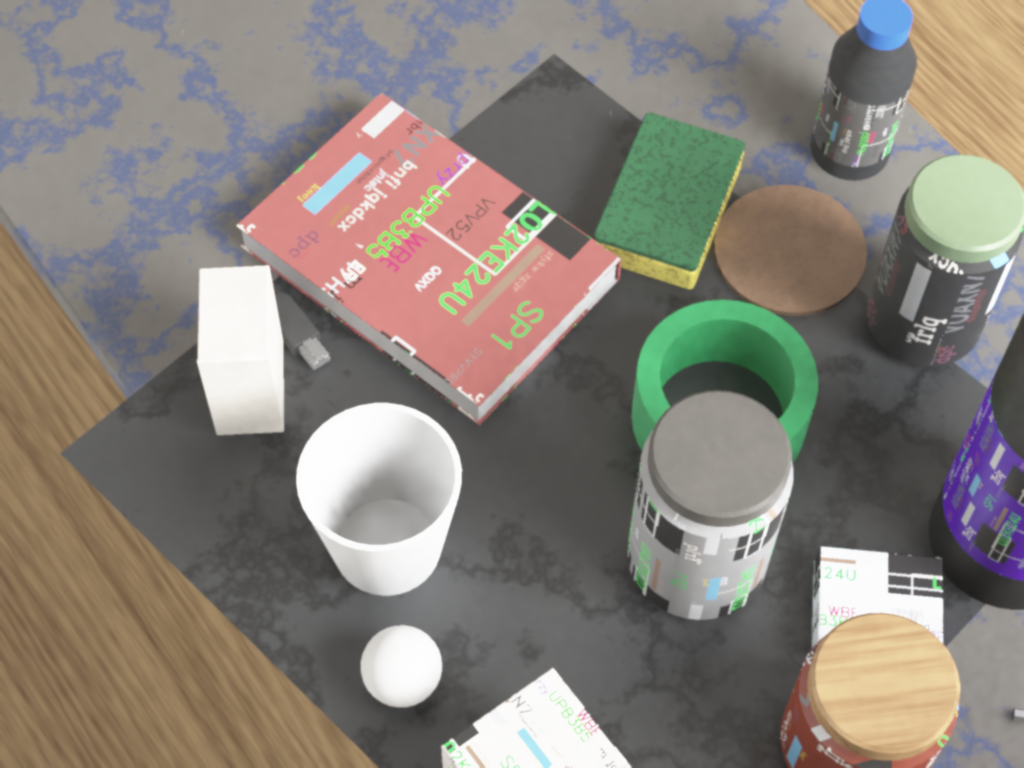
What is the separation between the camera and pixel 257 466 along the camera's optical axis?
110.3cm

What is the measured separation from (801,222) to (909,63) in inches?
4.67

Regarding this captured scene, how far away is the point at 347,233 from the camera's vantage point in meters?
1.153

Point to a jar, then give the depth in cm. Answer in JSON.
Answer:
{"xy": [945, 259], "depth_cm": 104.4}

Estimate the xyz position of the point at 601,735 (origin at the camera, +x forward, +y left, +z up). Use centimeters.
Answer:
(94.8, -4.4, -17.3)

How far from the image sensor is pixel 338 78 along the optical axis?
124.0 centimetres

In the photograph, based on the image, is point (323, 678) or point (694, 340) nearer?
point (323, 678)

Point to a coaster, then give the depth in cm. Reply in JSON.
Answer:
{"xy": [790, 250], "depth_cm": 117.4}

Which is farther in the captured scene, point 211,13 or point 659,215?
point 211,13

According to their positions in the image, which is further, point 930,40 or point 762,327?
point 930,40

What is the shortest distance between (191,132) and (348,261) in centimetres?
15.5

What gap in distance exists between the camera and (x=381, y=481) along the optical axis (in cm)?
107.5

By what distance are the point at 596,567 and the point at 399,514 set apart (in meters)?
0.115

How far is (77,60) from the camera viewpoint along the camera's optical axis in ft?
4.085

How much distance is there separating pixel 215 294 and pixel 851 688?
0.402 m

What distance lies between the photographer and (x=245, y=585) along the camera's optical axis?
3.502 ft

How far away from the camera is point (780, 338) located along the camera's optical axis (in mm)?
1092

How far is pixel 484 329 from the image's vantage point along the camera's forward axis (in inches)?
44.17

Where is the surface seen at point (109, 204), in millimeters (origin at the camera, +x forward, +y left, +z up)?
(1191, 249, 111)
